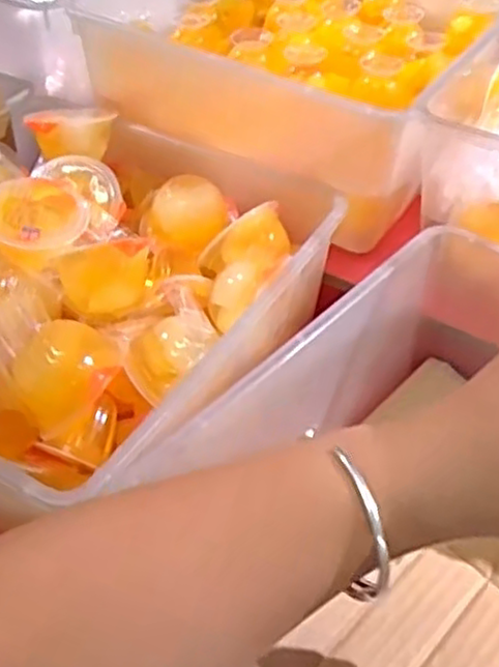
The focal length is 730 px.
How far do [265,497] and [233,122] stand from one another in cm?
34.1

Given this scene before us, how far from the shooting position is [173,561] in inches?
10.09

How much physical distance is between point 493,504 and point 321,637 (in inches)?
8.10

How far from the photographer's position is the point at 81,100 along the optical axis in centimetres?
60.8

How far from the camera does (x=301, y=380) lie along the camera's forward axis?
0.426 meters

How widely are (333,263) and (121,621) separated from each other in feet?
1.082

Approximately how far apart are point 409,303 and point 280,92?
0.532ft

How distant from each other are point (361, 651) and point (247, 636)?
0.559 feet

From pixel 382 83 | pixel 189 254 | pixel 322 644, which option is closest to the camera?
pixel 322 644

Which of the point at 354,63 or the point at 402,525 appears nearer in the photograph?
the point at 402,525

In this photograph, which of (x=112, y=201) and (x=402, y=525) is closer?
(x=402, y=525)

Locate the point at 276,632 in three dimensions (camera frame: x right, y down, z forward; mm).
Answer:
(9, 101, 258)

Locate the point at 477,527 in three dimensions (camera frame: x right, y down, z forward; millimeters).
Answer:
(72, 61, 240)

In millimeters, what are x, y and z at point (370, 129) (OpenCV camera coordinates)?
(75, -126, 451)

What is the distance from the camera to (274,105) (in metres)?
0.484

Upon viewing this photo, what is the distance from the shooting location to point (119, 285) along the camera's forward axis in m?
0.462

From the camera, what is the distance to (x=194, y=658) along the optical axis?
9.98 inches

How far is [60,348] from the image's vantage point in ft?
1.304

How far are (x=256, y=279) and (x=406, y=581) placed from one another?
0.194m

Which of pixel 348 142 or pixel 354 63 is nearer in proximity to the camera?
pixel 348 142

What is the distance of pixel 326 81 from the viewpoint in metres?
0.564

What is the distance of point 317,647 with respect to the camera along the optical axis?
39.8 cm

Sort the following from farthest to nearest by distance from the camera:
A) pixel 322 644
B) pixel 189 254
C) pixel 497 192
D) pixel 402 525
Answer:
pixel 189 254 → pixel 497 192 → pixel 322 644 → pixel 402 525
